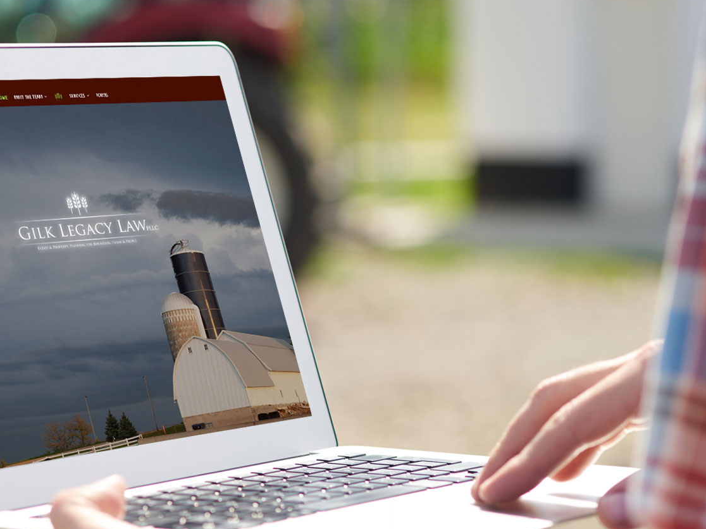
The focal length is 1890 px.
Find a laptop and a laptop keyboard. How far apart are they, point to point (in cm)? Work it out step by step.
Laptop: at (124, 311), depth ≈ 89.4 cm
Laptop keyboard: at (294, 490), depth ≈ 85.7 cm
Gap in the image plane ≈ 11.4 cm
Depth gap = 89.4 - 85.7 = 3.7 cm
Distance = sqrt(gap in the image plane^2 + depth gap^2) = sqrt(11.4^2 + 3.7^2) = 12.0 cm
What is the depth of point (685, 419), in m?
0.592
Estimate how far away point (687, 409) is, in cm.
59.2
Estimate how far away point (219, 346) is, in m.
0.916
